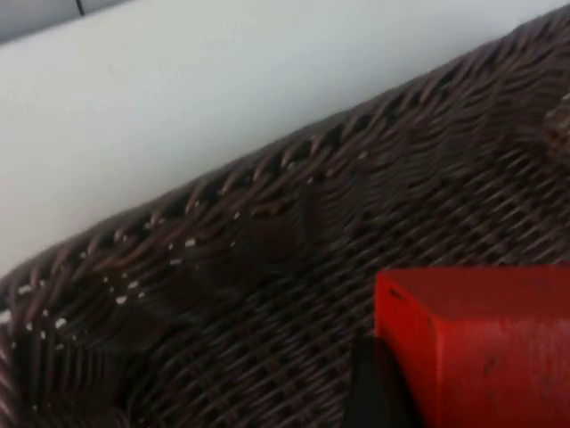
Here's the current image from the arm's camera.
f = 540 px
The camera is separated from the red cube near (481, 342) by 8.1 cm.
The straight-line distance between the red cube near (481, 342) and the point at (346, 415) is 2.4 cm.
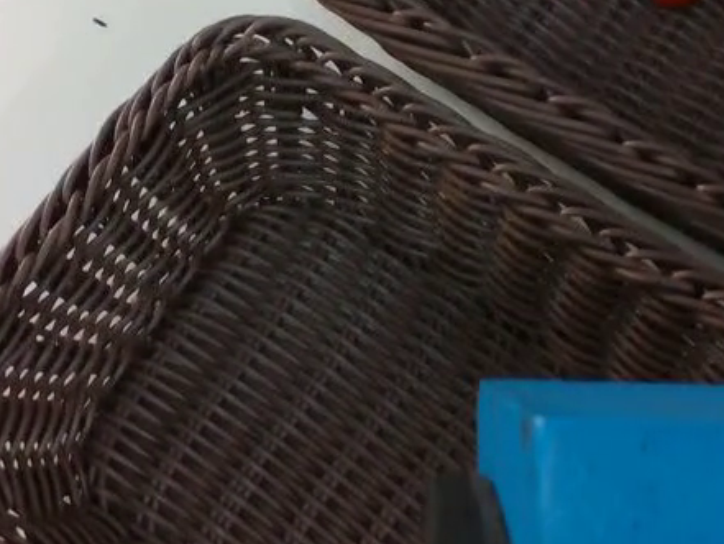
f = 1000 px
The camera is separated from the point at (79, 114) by 38.4 cm.
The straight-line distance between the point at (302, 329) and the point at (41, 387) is 8.6 cm.
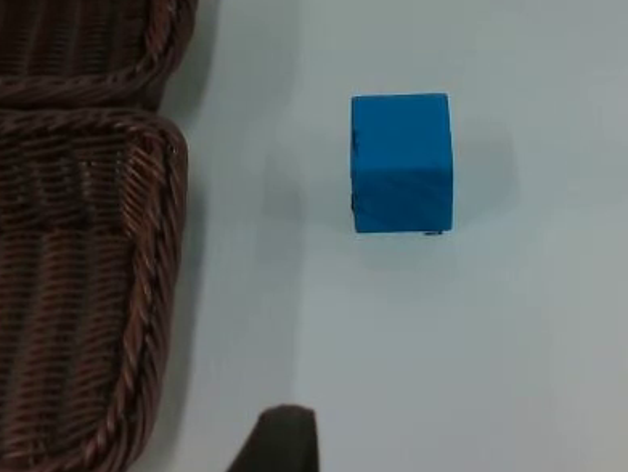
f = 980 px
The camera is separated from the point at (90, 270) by 47.5 cm.
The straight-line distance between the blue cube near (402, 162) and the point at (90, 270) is 15.8 cm.
